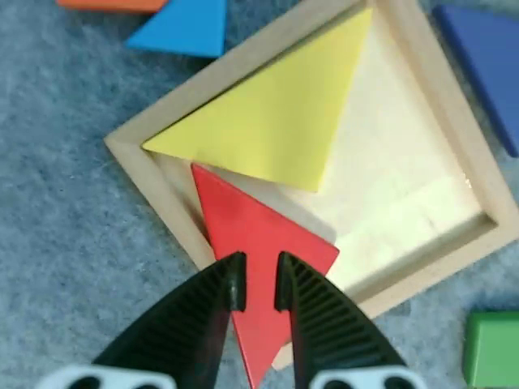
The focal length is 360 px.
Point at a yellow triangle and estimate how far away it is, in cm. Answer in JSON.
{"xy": [276, 129], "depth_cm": 13.4}
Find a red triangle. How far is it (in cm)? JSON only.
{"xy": [264, 242], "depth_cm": 14.1}
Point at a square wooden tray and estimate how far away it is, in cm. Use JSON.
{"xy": [236, 70], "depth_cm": 13.0}
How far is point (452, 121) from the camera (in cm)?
13.7
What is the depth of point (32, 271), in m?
0.15
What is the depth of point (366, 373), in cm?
7.6
